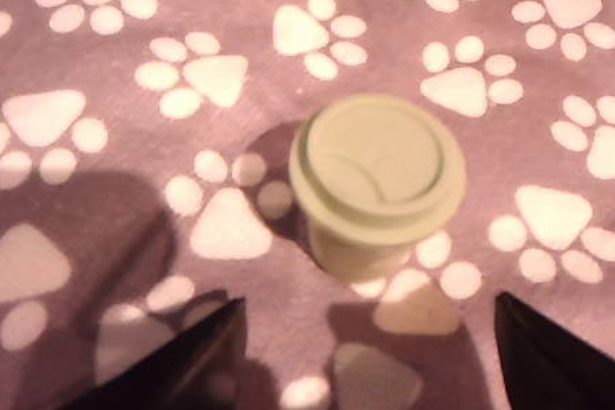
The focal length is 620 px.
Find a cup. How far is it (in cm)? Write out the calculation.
Location: (376, 166)
Edge pixels: (301, 206), (462, 156)
Span in pixels = √((462 - 301)² + (206 - 156)²) = 169 px
Real span ≈ 3.5 cm
Distance = focal length × real span / span in pixels = 620 × 3.5 / 169 = 12.8 cm
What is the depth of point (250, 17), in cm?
19.3
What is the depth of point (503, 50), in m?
0.196
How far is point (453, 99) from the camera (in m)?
0.184
